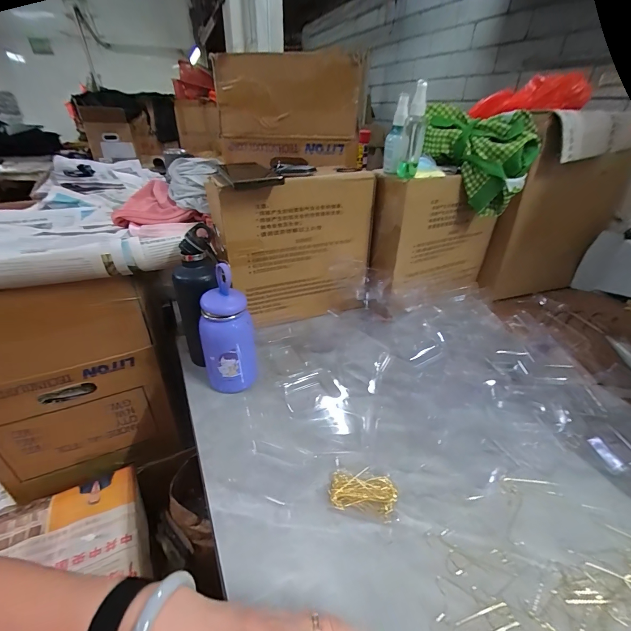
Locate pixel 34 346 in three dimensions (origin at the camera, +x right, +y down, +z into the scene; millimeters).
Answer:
(-460, 50, 530)

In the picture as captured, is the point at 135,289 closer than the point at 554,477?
No

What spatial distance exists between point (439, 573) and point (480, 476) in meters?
0.125

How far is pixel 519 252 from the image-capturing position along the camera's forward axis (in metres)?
0.735

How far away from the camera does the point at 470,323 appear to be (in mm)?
576

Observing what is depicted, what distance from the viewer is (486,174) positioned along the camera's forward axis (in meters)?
0.576

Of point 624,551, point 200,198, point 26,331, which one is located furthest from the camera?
point 200,198

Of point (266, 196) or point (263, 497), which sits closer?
point (263, 497)

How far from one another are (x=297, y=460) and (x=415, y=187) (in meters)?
0.468

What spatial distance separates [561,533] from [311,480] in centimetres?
26.6

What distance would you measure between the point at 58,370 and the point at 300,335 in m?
0.422

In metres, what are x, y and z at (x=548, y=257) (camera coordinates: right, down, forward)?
(0.569, -0.142, 0.790)

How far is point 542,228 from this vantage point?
734 mm

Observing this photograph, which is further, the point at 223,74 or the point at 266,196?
the point at 223,74

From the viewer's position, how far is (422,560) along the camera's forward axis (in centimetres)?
31.3

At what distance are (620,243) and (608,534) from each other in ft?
2.344

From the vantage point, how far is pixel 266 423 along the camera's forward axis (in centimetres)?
44.9

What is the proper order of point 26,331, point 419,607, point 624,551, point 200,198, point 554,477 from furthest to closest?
1. point 200,198
2. point 26,331
3. point 554,477
4. point 624,551
5. point 419,607

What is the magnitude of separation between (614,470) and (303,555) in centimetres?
38.1

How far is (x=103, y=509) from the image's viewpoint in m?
0.613

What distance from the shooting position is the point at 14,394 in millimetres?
548

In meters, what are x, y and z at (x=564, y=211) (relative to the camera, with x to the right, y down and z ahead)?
(0.562, -0.236, 0.731)

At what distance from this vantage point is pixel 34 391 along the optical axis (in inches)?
22.05
